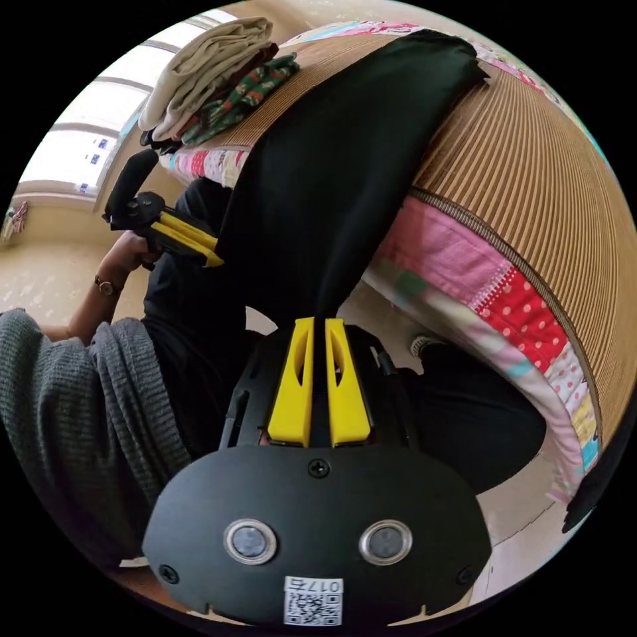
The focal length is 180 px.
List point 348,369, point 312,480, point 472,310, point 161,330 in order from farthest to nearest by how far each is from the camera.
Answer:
point 161,330, point 472,310, point 348,369, point 312,480

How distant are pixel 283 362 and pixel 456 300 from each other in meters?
0.143

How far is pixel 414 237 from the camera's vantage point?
0.125 metres

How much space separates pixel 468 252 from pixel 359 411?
5.31 inches

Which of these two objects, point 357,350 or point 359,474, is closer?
point 359,474

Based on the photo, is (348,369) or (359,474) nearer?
(359,474)

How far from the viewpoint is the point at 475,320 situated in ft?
0.402

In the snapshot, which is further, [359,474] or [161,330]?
[161,330]

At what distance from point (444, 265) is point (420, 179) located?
0.235 ft

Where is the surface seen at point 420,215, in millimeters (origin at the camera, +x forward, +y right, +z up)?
(115, 79, 84)

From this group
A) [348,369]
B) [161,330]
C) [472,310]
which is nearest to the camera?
[348,369]

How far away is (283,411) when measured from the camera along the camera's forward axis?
6.5 centimetres

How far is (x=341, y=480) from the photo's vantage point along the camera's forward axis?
4.1 cm

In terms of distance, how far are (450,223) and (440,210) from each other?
1.3 cm

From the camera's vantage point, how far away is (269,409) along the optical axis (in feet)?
0.219

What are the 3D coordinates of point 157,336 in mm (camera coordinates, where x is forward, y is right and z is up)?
(205, -227, -16)

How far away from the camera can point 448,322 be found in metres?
0.149

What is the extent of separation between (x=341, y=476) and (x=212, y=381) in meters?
0.250

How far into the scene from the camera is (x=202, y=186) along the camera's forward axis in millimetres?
261

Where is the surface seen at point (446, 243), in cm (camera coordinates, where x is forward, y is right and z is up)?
(11.2, 9.6, 6.1)

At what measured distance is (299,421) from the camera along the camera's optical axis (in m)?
0.062

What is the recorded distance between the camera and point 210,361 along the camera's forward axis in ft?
0.792

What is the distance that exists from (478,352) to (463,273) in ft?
0.287
